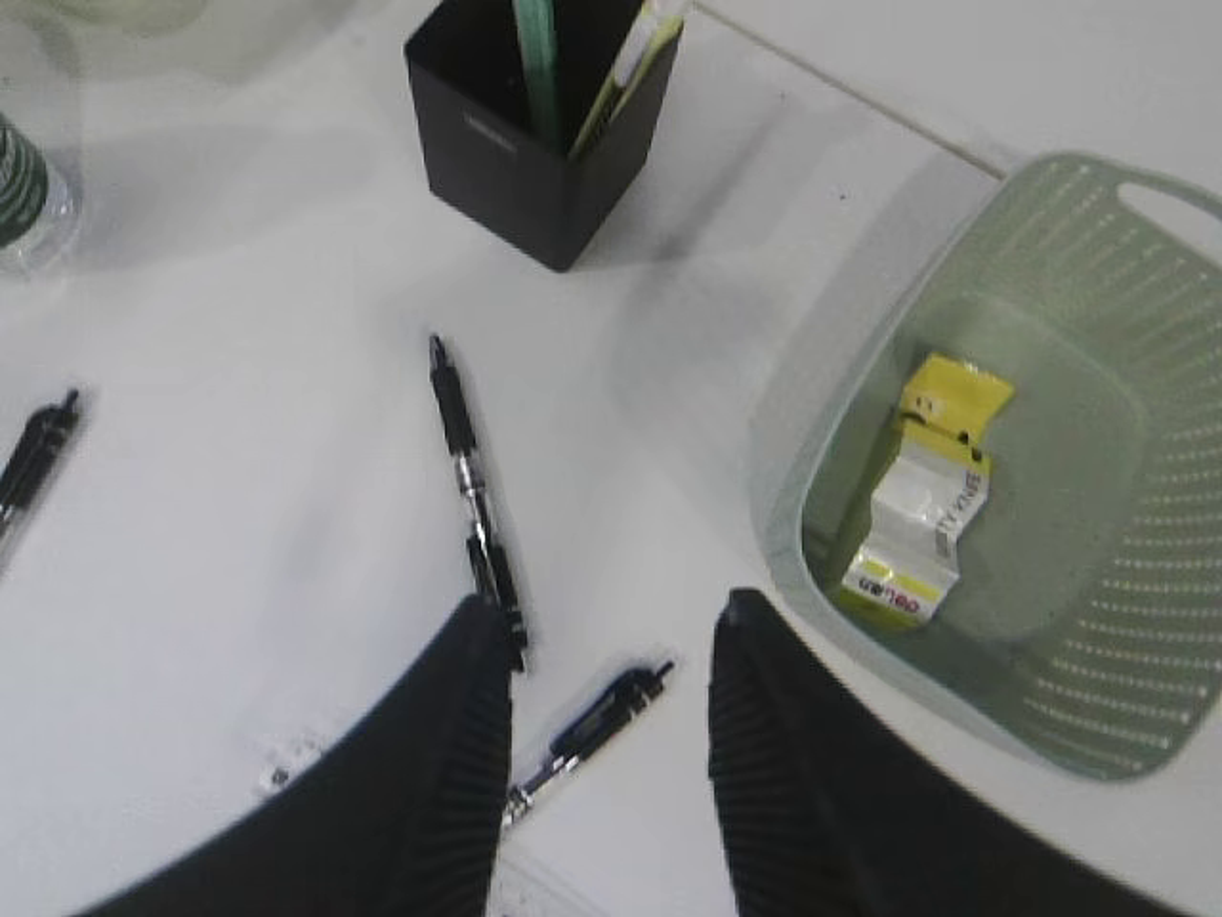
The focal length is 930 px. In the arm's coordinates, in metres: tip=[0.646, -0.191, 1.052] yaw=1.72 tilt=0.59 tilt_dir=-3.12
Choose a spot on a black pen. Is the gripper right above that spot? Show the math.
Black pen: pixel (489, 564)
Where the gripper would land: (540, 584)
Gap right in the picture ≈ -0.020 m
Gap up in the picture ≈ 0.008 m
Picture right, in the arm's axes = (cos(yaw), sin(yaw)) = (cos(1.72), sin(1.72)) = (-0.149, 0.989)
Picture up, in the arm's axes = (-sin(yaw), cos(yaw)) = (-0.989, -0.149)
Move = gap right × picture right + gap up × picture up = -0.020 × (-0.149, 0.989) + 0.008 × (-0.989, -0.149) = (-0.005, -0.021) m
New position = tip + move = (0.646, -0.191) + (-0.005, -0.021) = (0.641, -0.212) m
Length of the move = √((-0.005)² + (-0.021)²) = 0.022 m
Lined up (within 0.02 m)? 0.022 ≥ 0.02, so no
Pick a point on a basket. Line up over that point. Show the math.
Basket: pixel (1072, 648)
Where the gripper would land: (540, 584)
Gap right in the picture ≈ 0.213 m
Gap up in the picture ≈ -0.028 m
Picture right, in the arm's axes = (cos(yaw), sin(yaw)) = (cos(1.72), sin(1.72)) = (-0.149, 0.989)
Picture up, in the arm's axes = (-sin(yaw), cos(yaw)) = (-0.989, -0.149)
Move = gap right × picture right + gap up × picture up = 0.213 × (-0.149, 0.989) + (-0.028) × (-0.989, -0.149) = (-0.004, 0.215) m
New position = tip + move = (0.646, -0.191) + (-0.004, 0.215) = (0.642, 0.024) m
Length of the move = √((-0.004)² + 0.215²) = 0.215 m
Already lined up (within 0.02 m)? 0.215 ≥ 0.02, so no
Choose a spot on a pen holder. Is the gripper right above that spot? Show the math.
Pen holder: pixel (489, 167)
Where the gripper would land: (540, 584)
Gap right in the picture ≈ -0.021 m
Gap up in the picture ≈ 0.159 m
Picture right, in the arm's axes = (cos(yaw), sin(yaw)) = (cos(1.72), sin(1.72)) = (-0.149, 0.989)
Picture up, in the arm's axes = (-sin(yaw), cos(yaw)) = (-0.989, -0.149)
Move = gap right × picture right + gap up × picture up = -0.021 × (-0.149, 0.989) + 0.159 × (-0.989, -0.149) = (-0.154, -0.044) m
New position = tip + move = (0.646, -0.191) + (-0.154, -0.044) = (0.492, -0.235) m
Length of the move = √((-0.154)² + (-0.044)²) = 0.160 m
Lined up (within 0.02 m)? 0.160 ≥ 0.02, so no
